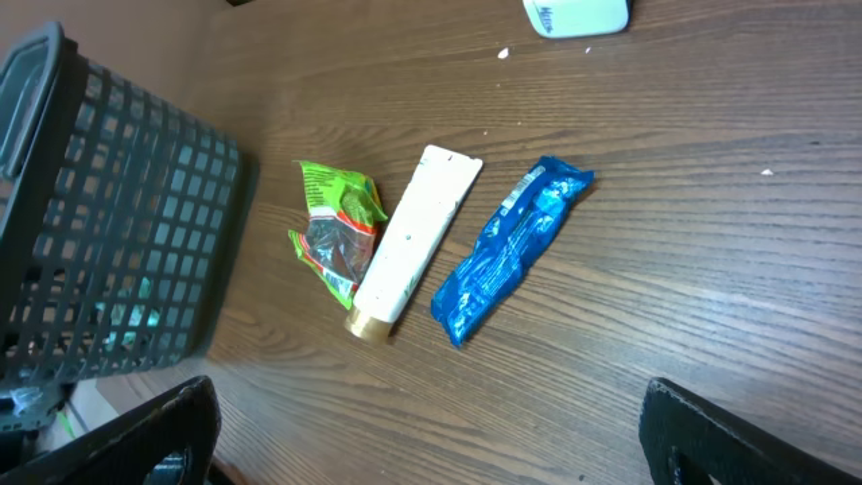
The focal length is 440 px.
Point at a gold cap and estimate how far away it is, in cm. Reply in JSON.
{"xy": [367, 328], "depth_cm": 44.0}
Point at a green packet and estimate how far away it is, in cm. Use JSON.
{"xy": [333, 248], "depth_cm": 49.4}
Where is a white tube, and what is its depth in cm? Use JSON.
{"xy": [447, 170], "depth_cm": 45.5}
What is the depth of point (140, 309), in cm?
57.1
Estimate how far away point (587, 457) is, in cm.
33.5
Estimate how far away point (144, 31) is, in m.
0.874
